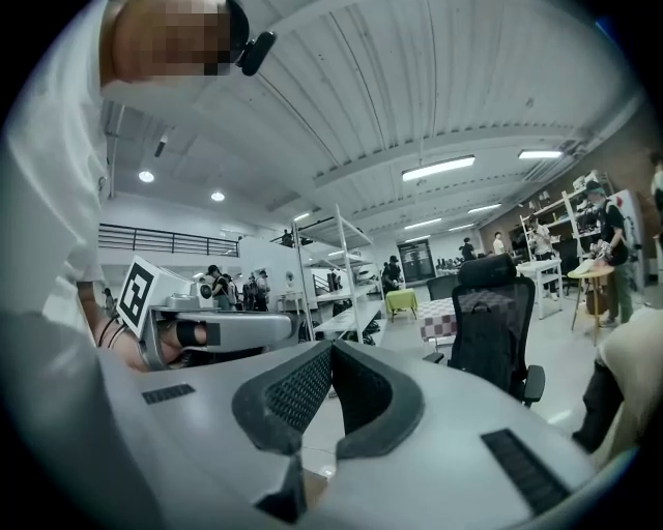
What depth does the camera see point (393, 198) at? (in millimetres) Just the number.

3555

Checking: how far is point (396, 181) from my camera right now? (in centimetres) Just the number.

284.3

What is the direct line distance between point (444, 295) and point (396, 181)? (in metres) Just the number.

2.360

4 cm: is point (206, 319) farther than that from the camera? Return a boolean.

true

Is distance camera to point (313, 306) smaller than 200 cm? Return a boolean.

false

